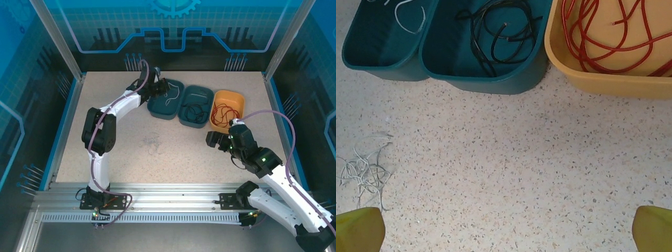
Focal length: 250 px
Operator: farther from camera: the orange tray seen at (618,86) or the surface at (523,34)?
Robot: The surface at (523,34), by depth.
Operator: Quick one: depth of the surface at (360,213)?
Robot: Somewhere near 8.4 cm.
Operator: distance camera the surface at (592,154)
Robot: 26.5 cm.
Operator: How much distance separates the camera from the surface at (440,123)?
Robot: I'd say 35.6 cm.
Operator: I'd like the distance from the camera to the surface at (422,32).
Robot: The surface at (422,32) sits about 32.7 cm away.
